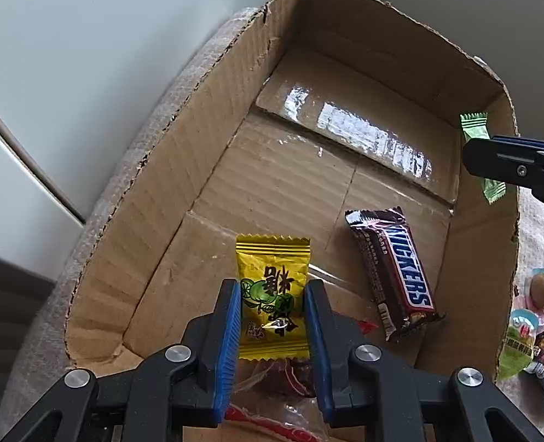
(1) Is it the case that the spot at pixel (330,29) lies farther from the camera than the spot at pixel (3,236)?
Solution: Yep.
(2) What is the depth value of the spot at pixel (540,348)? A rough figure will do.
Solution: Around 0.18 metres.
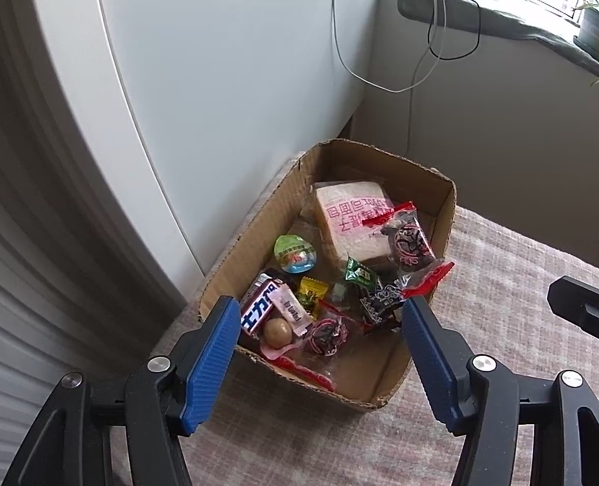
(3) Is it the case that the spot at pixel (487,167) lies farther from the camera than the spot at pixel (180,121)?
Solution: Yep.
(4) What is the depth value of the spot at pixel (148,62)? A rough figure will do.
Solution: Around 0.16 metres.
